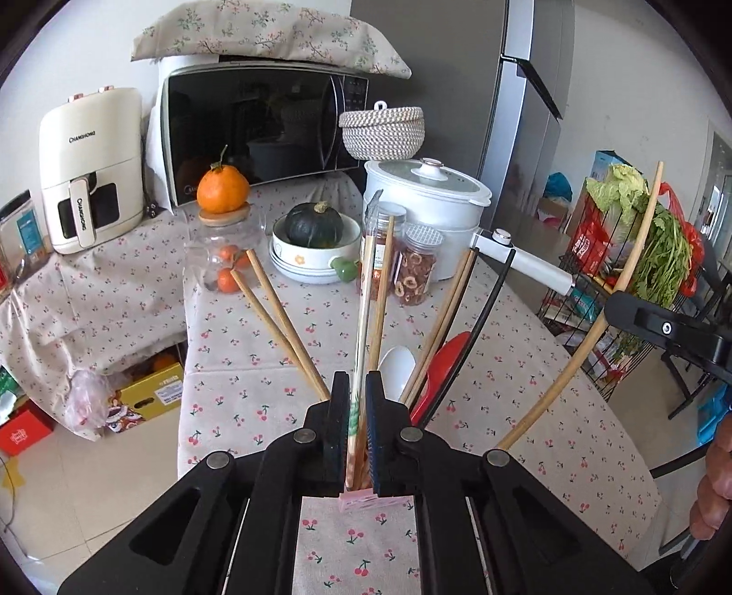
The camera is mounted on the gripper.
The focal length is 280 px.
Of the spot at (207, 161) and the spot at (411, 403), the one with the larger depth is the spot at (207, 161).
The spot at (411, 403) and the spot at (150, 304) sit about 0.543 m from each other.
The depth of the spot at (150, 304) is 0.463 m.
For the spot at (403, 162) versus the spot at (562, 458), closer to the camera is the spot at (562, 458).
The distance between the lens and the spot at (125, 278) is 0.401 m.
